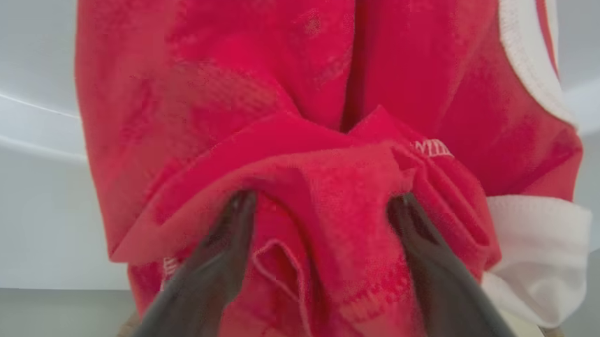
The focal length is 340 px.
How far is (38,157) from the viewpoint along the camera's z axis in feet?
0.525

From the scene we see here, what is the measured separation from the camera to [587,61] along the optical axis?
125 mm

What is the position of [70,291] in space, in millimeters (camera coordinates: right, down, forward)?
(-225, 121, 348)

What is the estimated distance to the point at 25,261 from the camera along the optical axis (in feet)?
0.921

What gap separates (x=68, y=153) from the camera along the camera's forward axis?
16.2 cm

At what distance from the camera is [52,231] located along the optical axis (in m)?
0.229

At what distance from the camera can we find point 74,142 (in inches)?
6.40

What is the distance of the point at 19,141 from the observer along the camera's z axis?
0.154 meters

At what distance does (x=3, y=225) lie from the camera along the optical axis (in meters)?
0.219

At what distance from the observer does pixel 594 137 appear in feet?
0.469

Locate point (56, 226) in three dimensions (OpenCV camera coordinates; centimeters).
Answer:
(-15.4, 3.7, 22.2)
